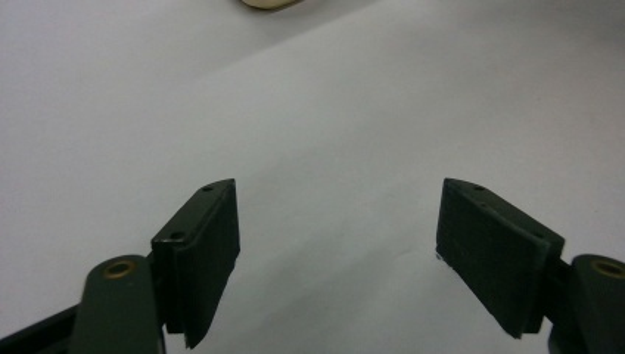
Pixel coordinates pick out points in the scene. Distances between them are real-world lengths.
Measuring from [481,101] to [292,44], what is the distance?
4.63 inches

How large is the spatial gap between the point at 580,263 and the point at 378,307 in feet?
0.226

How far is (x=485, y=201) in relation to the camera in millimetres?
81

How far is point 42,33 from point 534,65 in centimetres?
32.7

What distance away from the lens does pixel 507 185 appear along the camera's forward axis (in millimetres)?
142

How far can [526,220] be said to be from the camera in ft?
0.236

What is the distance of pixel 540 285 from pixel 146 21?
270 mm

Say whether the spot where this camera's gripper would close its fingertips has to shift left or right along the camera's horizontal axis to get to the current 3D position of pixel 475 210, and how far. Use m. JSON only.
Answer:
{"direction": "right", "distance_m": 0.032}

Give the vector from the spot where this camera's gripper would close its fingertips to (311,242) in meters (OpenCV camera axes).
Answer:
(-0.010, 0.019, 0.018)

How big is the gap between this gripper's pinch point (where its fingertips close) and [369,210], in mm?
30

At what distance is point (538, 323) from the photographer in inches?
2.70

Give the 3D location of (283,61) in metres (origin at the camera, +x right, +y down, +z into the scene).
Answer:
(-0.018, -0.071, 0.197)

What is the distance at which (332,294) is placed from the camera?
120 millimetres

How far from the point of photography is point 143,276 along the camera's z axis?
0.202ft

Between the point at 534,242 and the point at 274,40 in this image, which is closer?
the point at 534,242

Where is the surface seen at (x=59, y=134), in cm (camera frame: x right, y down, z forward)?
(-13.6, -2.3, 17.1)

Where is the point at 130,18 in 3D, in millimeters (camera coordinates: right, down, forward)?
(-133, -116, 232)

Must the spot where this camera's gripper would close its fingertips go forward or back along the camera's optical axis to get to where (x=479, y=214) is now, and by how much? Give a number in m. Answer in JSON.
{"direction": "back", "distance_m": 0.034}

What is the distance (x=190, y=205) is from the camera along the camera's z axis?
8.1cm

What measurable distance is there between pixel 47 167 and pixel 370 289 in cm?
16.6

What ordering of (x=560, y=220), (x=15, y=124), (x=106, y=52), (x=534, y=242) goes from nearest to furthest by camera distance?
(x=534, y=242), (x=560, y=220), (x=15, y=124), (x=106, y=52)

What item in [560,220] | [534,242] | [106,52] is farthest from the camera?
[106,52]

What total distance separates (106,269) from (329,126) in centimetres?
12.2

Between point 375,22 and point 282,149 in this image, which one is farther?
point 375,22

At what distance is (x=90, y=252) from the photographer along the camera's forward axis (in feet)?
0.436

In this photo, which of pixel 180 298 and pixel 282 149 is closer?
pixel 180 298

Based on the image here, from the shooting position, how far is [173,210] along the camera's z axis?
14.3 centimetres
